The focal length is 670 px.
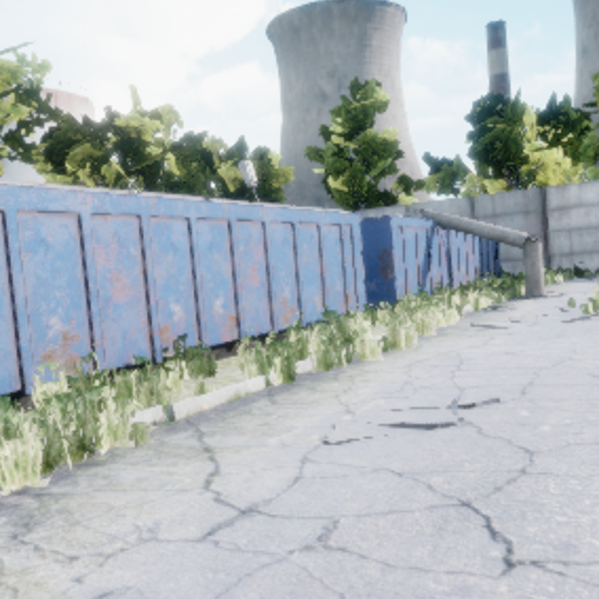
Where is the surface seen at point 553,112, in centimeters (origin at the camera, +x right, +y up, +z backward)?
(1180, 864, -3188)

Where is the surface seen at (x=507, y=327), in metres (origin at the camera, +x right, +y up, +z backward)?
(3.40, -0.48, -11.13)

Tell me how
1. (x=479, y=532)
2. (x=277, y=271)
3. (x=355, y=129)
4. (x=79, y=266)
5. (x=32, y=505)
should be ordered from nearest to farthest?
(x=479, y=532) → (x=32, y=505) → (x=79, y=266) → (x=277, y=271) → (x=355, y=129)

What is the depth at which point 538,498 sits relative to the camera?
336 centimetres

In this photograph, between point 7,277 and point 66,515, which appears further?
point 7,277

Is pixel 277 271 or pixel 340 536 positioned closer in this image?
pixel 340 536

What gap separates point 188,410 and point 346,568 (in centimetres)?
350

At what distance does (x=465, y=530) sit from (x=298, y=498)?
97 cm

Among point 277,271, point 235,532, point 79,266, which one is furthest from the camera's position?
point 277,271

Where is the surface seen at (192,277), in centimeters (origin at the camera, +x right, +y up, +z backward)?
(-147, 29, -928)

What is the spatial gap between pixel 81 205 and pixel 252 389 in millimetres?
2814

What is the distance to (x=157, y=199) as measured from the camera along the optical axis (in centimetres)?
864

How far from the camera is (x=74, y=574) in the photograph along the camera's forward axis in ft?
9.47

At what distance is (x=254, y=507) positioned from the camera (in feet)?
11.7

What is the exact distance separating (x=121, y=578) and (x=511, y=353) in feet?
21.2

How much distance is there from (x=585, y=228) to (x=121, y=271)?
77.1 ft

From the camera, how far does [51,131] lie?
21.5 m

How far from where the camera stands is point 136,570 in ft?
9.46

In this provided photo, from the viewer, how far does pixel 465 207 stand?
29177mm

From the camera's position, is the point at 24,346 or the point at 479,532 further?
the point at 24,346

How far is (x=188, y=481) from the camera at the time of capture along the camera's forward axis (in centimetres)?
410

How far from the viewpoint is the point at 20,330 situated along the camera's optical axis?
6679mm

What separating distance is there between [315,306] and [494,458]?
334 inches
